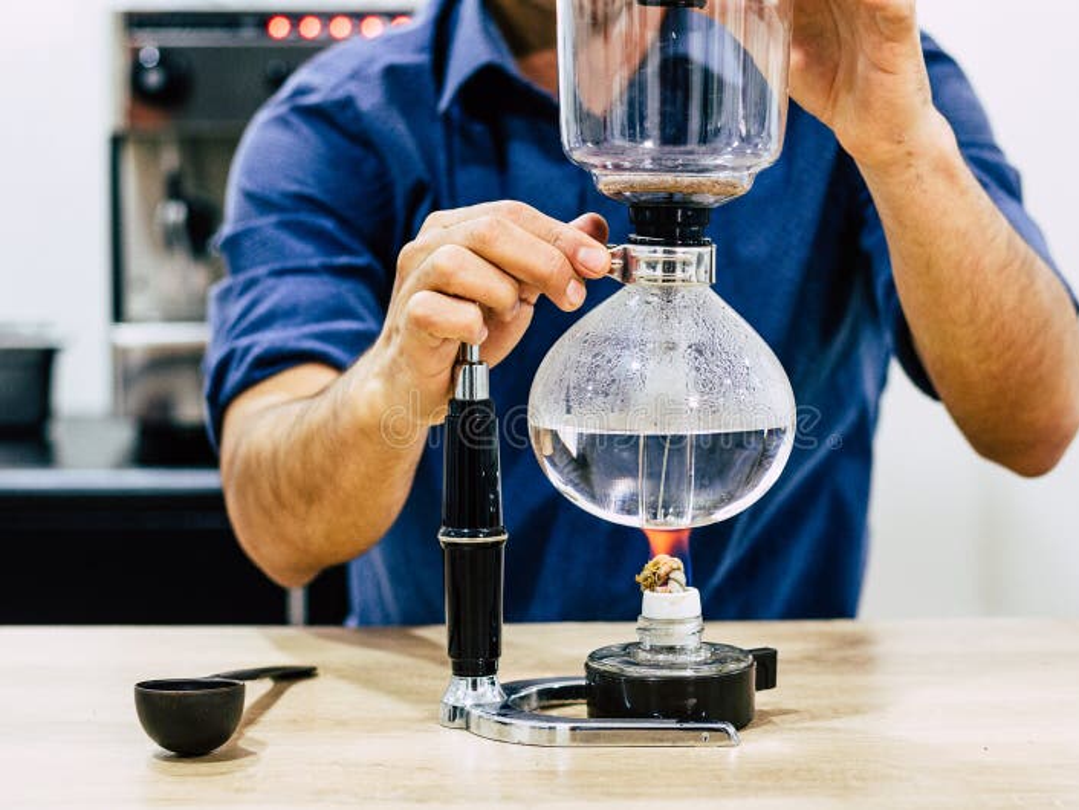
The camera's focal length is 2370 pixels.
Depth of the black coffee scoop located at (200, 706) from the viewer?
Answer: Approximately 95.7 cm.
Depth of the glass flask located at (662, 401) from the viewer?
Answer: Approximately 98.2 cm.
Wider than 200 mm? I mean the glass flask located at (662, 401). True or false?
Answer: false
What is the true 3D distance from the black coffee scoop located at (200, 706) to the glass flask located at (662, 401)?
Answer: Somewhere around 22.6 cm.
